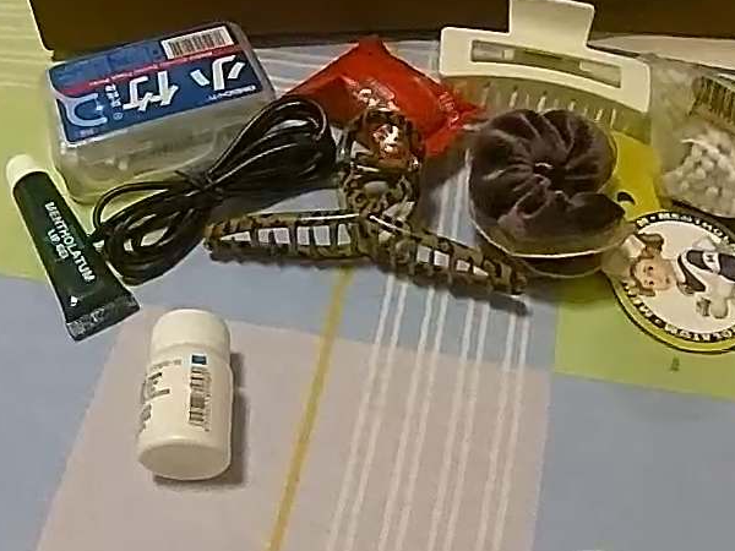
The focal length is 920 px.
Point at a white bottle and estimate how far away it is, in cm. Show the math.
Position in the image: (190, 410)
Edges: (183, 483), (190, 309)
Size in pixels = √((190 − 183)² + (483 − 309)²) = 174 px
Physical size ≈ 5.7 cm
Depth = focal length × physical size / size in pixels = 920 × 5.7 / 174 = 30.1 cm
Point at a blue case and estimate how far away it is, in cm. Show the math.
Position in the image: (157, 92)
Edges: (56, 137), (265, 69)
Size in pixels = √((265 − 56)² + (137 − 69)²) = 220 px
Physical size ≈ 8.3 cm
Depth = focal length × physical size / size in pixels = 920 × 8.3 / 220 = 34.7 cm
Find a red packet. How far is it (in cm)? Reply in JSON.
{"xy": [386, 92], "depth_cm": 35.4}
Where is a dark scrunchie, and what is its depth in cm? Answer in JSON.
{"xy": [539, 179], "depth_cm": 30.5}
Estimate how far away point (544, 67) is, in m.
0.360
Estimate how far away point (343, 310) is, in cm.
32.3
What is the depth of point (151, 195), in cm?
33.6
